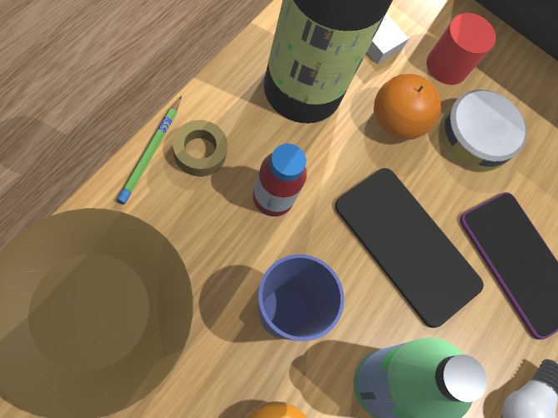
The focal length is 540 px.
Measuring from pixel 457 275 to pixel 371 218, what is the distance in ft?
0.331

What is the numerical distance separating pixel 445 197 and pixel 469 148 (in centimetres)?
5.7

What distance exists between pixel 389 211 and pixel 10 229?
0.958m

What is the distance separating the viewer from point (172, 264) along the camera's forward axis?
1.612 ft

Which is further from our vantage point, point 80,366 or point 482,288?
point 482,288

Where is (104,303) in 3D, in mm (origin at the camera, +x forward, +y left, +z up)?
(483, 157, -85)

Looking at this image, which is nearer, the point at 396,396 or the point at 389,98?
the point at 396,396

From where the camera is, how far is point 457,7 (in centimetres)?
66.8

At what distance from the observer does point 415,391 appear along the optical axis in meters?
0.385

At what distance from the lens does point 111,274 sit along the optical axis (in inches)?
19.37

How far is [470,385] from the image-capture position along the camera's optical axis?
359 mm

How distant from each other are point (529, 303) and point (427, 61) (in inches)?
11.39

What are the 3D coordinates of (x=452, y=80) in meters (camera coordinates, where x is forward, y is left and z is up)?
(0.618, -0.196, 0.146)

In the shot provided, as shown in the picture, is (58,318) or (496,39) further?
(496,39)

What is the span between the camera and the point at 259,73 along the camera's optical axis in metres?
0.593

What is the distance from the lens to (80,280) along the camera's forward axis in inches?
19.13

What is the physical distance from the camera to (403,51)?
0.633 m
